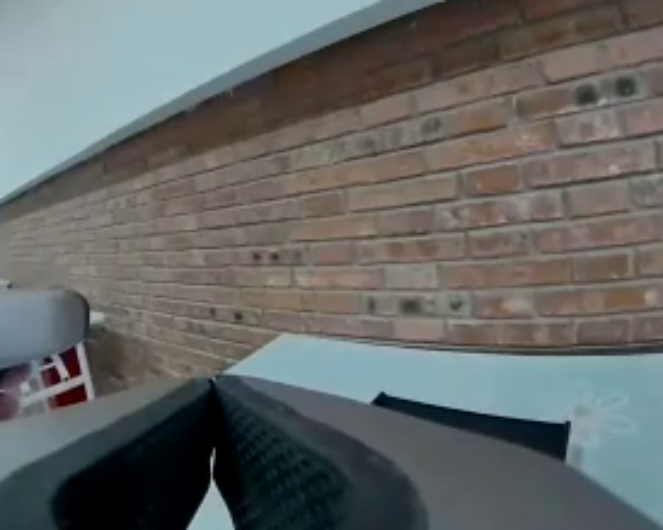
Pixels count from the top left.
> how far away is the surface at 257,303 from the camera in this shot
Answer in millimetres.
approx. 999 millimetres
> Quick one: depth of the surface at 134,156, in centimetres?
approx. 112 centimetres
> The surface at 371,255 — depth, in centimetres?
approx. 82 centimetres
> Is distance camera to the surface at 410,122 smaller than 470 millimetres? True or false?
false
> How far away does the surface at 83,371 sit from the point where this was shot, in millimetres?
approx. 1175 millimetres
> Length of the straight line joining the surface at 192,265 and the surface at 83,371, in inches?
approx. 26 inches
